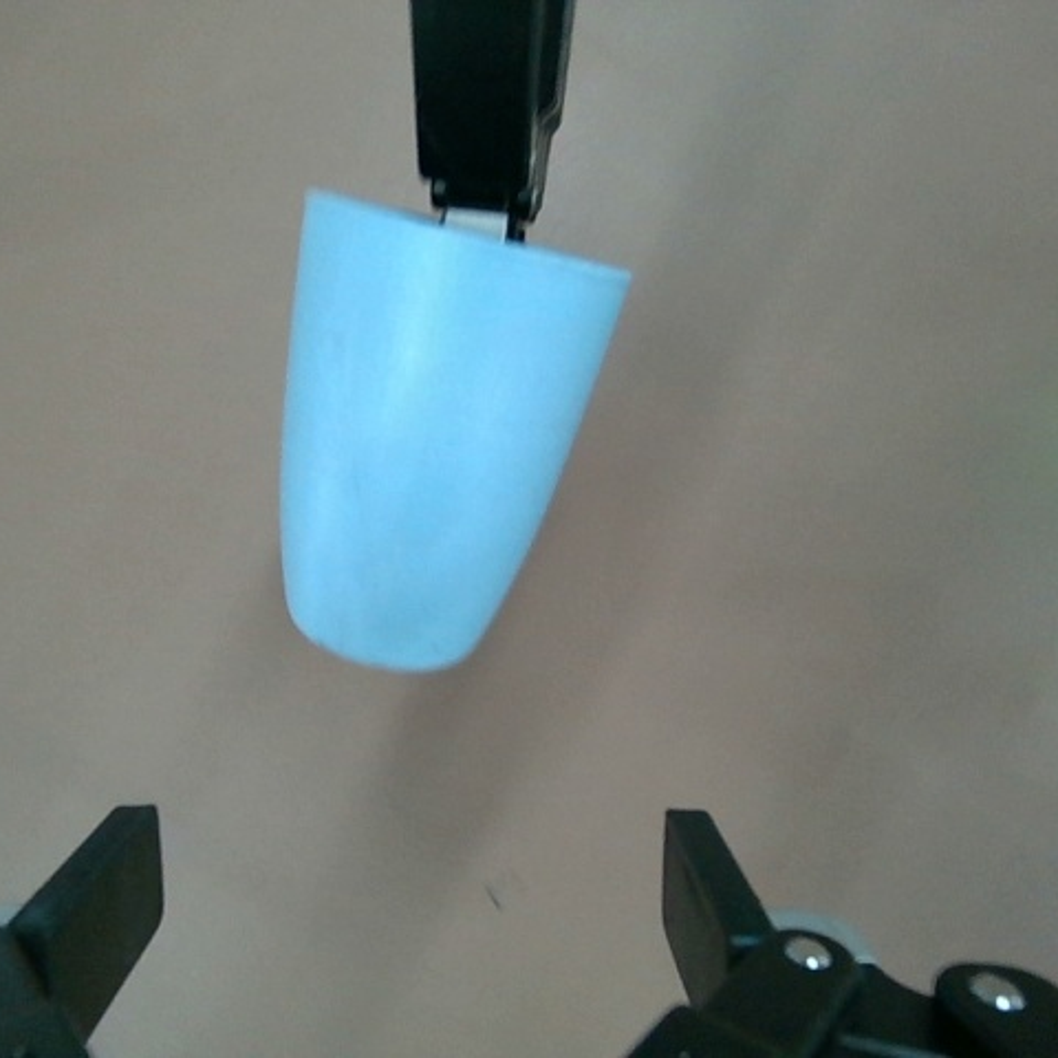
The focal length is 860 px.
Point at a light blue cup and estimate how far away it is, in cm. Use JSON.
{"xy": [446, 342], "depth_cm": 25.5}
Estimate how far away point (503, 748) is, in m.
0.608
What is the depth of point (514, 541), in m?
0.295
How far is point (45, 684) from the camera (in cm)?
60.0
